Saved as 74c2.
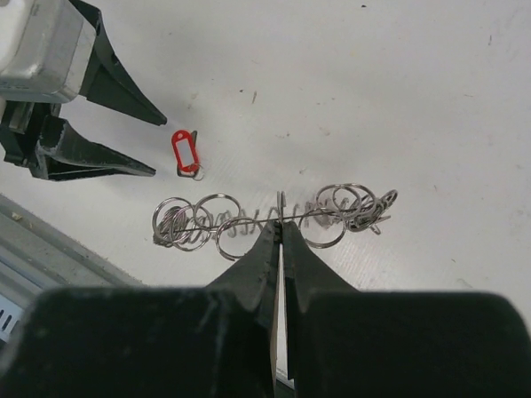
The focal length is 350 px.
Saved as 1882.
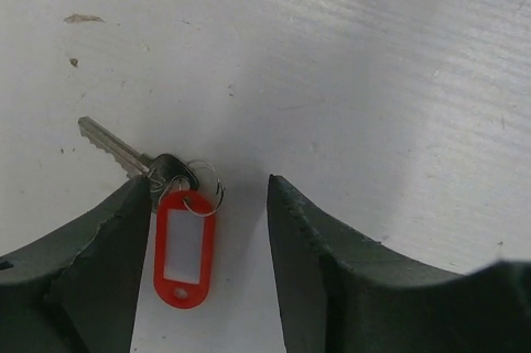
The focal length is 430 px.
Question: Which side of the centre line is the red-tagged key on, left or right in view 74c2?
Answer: left

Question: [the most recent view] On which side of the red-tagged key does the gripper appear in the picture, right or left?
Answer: right

